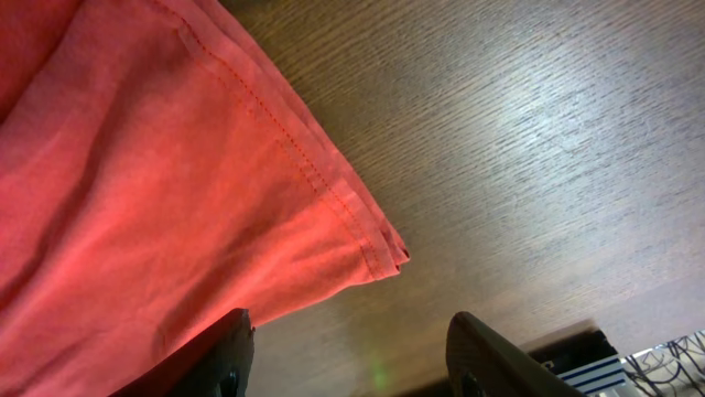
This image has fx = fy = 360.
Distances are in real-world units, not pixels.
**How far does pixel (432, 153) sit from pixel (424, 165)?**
0.007 metres

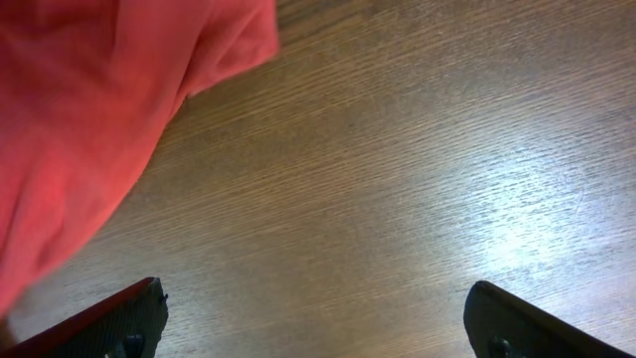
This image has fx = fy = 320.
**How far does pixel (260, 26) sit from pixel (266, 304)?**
0.191 metres

